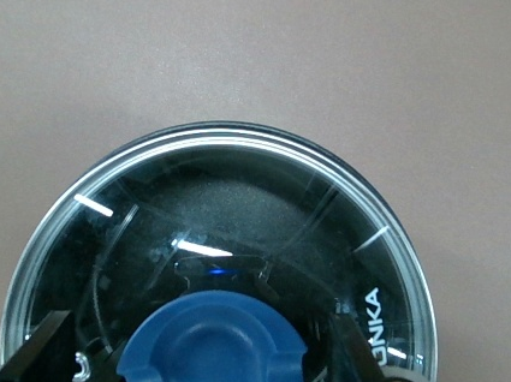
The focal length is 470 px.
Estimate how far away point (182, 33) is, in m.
0.28
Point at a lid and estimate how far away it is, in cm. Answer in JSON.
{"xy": [232, 207], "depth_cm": 19.5}
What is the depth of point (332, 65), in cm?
27.7
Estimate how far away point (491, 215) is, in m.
0.27
